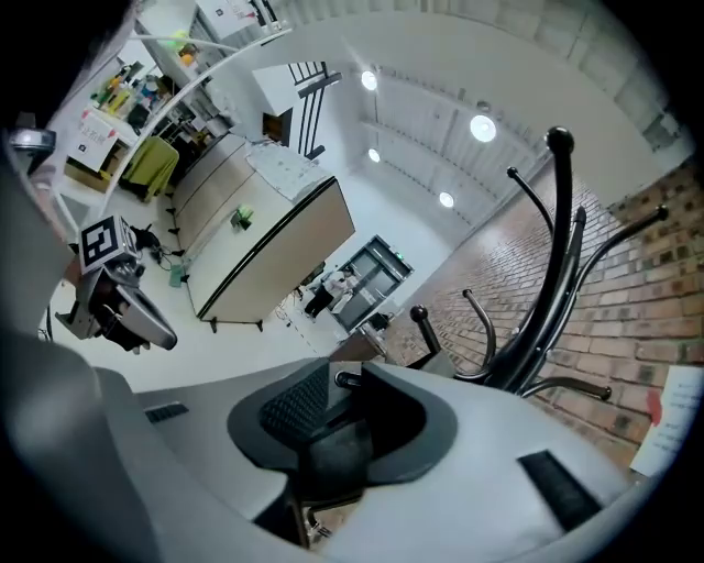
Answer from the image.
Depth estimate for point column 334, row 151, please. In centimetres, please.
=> 457.8 centimetres
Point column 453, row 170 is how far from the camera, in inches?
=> 144.3 inches
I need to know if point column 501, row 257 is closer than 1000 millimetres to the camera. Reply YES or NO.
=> NO
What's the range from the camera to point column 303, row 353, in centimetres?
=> 236.8 centimetres
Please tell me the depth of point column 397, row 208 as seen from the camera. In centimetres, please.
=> 519.8 centimetres
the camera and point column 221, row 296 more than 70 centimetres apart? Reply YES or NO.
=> YES
